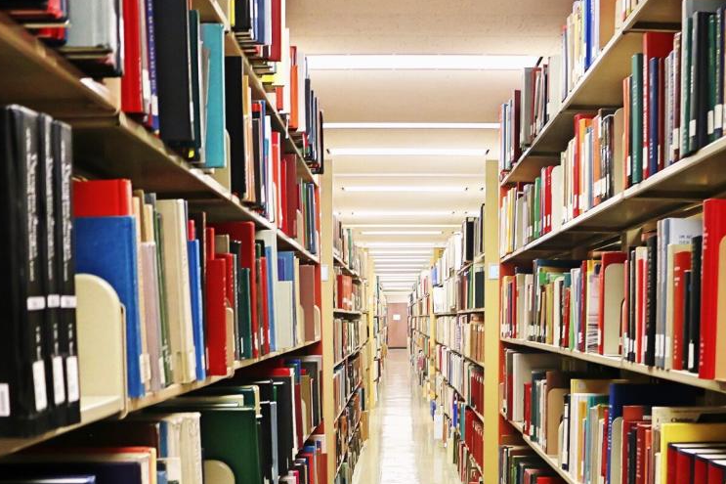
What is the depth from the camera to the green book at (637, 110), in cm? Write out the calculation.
Edge pixels: (636, 54), (636, 183)
Real span across the view ≈ 32.8 cm
Span in the image = 183 − 54 = 129 px
Focal length ≈ 820 px
Distance from the camera = focal length × real span ÷ span in the image = 820 × 32.8 ÷ 129 = 208.5 cm
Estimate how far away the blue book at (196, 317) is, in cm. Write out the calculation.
Edge pixels: (194, 237), (199, 380)
Real span across the view ≈ 30.1 cm
Span in the image = √((199 − 194)² + (380 − 237)²) = 143 px
Distance from the camera = focal length × real span ÷ span in the image = 820 × 30.1 ÷ 143 = 172.6 cm
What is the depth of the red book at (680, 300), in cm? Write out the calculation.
Edge pixels: (683, 247), (674, 370)
Real span across the view ≈ 25.9 cm
Span in the image = √((683 − 674)² + (370 − 247)²) = 123 px
Distance from the camera = focal length × real span ÷ span in the image = 820 × 25.9 ÷ 123 = 172.7 cm
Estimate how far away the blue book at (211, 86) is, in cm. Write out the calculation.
Edge pixels: (212, 23), (216, 168)
Real span across the view ≈ 33.6 cm
Span in the image = √((216 − 212)² + (168 − 23)²) = 145 px
Distance from the camera = focal length × real span ÷ span in the image = 820 × 33.6 ÷ 145 = 190.0 cm
